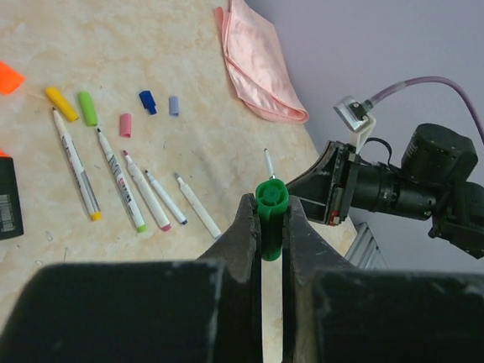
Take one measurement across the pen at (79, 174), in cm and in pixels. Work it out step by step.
True span ≈ 13.3 cm
Opposite edges: (53, 107), (97, 219)
Span in pixels = sqrt((97 - 53)^2 + (219 - 107)^2) = 120 px
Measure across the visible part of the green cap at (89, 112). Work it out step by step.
True span ≈ 4.4 cm
Opposite edges: (83, 91), (93, 126)
Span in pixels = sqrt((93 - 83)^2 + (126 - 91)^2) = 36 px
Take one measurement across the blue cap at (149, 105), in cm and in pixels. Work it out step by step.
True span ≈ 3.5 cm
Opposite edges: (143, 91), (153, 114)
Span in pixels = sqrt((153 - 143)^2 + (114 - 91)^2) = 25 px
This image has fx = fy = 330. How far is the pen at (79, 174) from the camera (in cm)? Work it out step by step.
Depth = focal length * true span / span in pixels = 330 * 13.3 / 120 = 36.6 cm
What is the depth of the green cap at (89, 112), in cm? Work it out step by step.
Depth = focal length * true span / span in pixels = 330 * 4.4 / 36 = 40.3 cm
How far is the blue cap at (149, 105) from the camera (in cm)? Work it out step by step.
Depth = focal length * true span / span in pixels = 330 * 3.5 / 25 = 46.2 cm
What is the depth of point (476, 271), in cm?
77.1
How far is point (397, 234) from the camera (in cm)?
84.4
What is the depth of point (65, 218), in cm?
33.2
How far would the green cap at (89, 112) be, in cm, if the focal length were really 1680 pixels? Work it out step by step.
Depth = focal length * true span / span in pixels = 1680 * 4.4 / 36 = 205.3 cm
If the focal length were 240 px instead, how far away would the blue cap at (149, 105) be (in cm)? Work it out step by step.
Depth = focal length * true span / span in pixels = 240 * 3.5 / 25 = 33.6 cm
